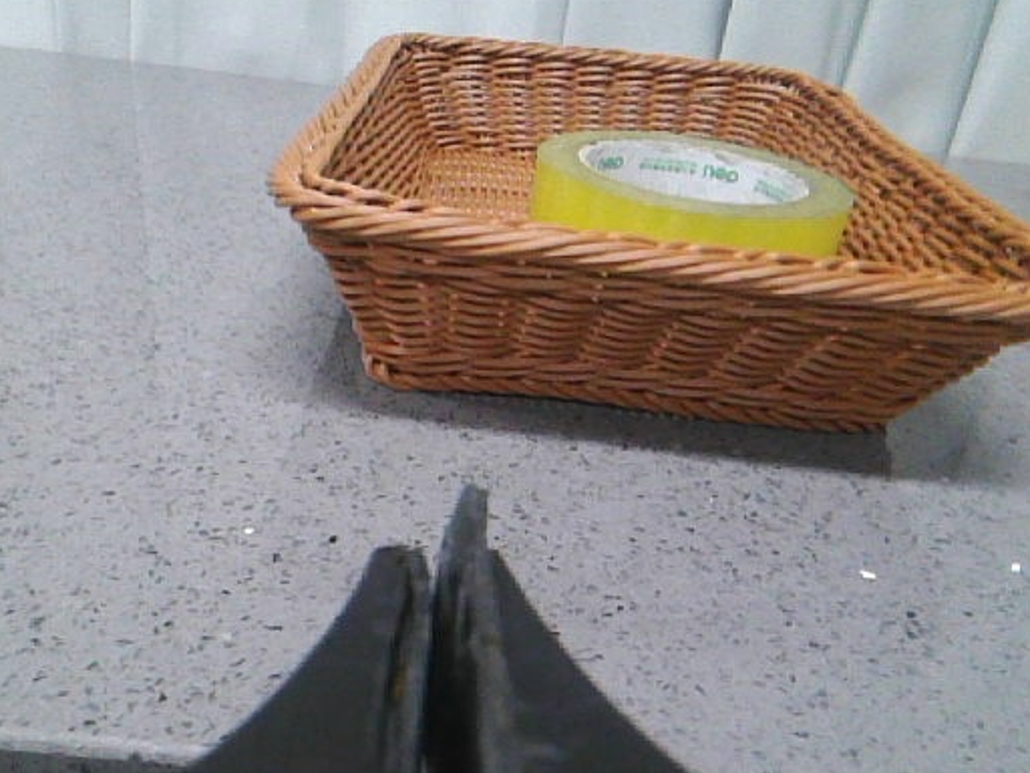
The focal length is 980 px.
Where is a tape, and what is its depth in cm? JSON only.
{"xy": [678, 206], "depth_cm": 31.1}
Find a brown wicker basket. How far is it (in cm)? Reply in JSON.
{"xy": [473, 296], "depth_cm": 28.4}
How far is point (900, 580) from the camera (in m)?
0.26
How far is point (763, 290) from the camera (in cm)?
26.4
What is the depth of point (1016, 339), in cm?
28.0
